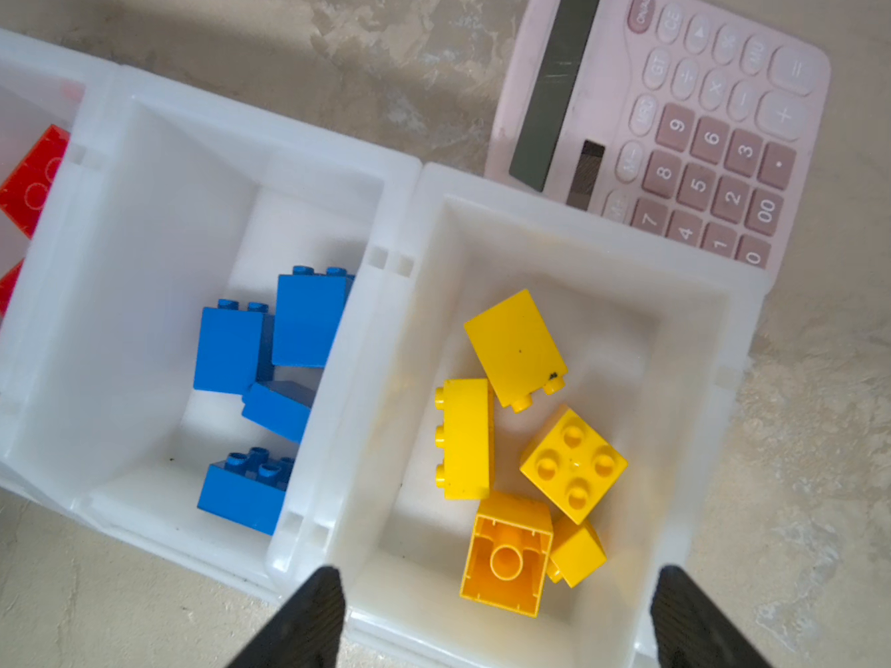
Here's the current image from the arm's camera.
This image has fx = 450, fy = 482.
Operator: how much do we translate the arm in the plane normal to the approach direction to target the pink calculator at (663, 103)
Answer in a sentence.
Robot: The gripper is lined up with the pink calculator at (663, 103) once it moves 7.9cm right and 8.6cm up.
Operator: How far away is the red lego at (20, 197) from the hand's fingertips? Tell me briefly.
Robot: Distance from the fingertips to the red lego at (20, 197): 30.0cm.
Operator: side-to-side offset of the small yellow lego at (512, 538) from fingertips
Answer in a sentence.
Robot: Seen from the wrist camera, the small yellow lego at (512, 538) is offset from the fingertips by 0.7cm right.
Operator: camera to the pink calculator at (663, 103) distance pls
Answer in a sentence.
Robot: Seen from the camera, the pink calculator at (663, 103) lies at a depth of 20.8cm.
